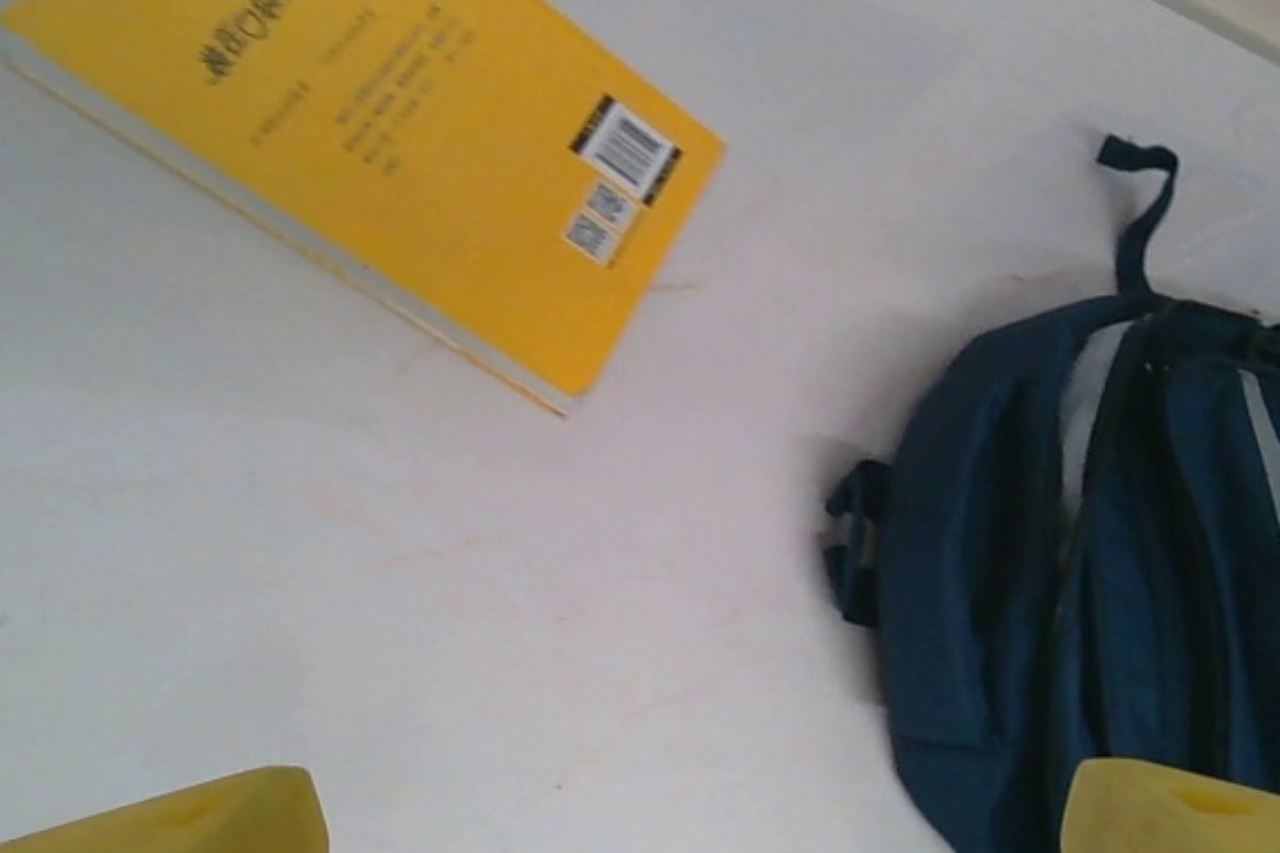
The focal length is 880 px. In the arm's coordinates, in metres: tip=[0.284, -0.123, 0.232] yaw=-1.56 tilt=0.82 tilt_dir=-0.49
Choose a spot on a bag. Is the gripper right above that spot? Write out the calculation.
Bag: at (1126, 592)
Going straight down, the gripper lands at: (389, 741)
Offset right in the picture ≈ 0.257 m
Offset up in the picture ≈ 0.049 m
Picture right, in the arm's axes = (cos(yaw), sin(yaw)) = (cos(-1.56), sin(-1.56)) = (0.011, -1.000)
Picture up, in the arm's axes = (-sin(yaw), cos(yaw)) = (1.000, 0.011)
Move = offset right × picture right + offset up × picture up = 0.257 × (0.011, -1.000) + 0.049 × (1.000, 0.011) = (0.052, -0.256) m
New position = tip + move = (0.284, -0.123) + (0.052, -0.256) = (0.336, -0.379) m
Length of the move = √(0.052² + (-0.256)²) = 0.261 m
Lined up (within 0.02 m)? 0.261 ≥ 0.02, so no
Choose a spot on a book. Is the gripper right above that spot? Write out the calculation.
Book: at (377, 144)
Going straight down, the gripper lands at: (389, 741)
Offset right in the picture ≈ -0.021 m
Offset up in the picture ≈ 0.198 m
Picture right, in the arm's axes = (cos(yaw), sin(yaw)) = (cos(-1.56), sin(-1.56)) = (0.011, -1.000)
Picture up, in the arm's axes = (-sin(yaw), cos(yaw)) = (1.000, 0.011)
Move = offset right × picture right + offset up × picture up = -0.021 × (0.011, -1.000) + 0.198 × (1.000, 0.011) = (0.198, 0.023) m
New position = tip + move = (0.284, -0.123) + (0.198, 0.023) = (0.482, -0.100) m
Length of the move = √(0.198² + 0.023²) = 0.199 m
Lined up (within 0.02 m)? 0.199 ≥ 0.02, so no
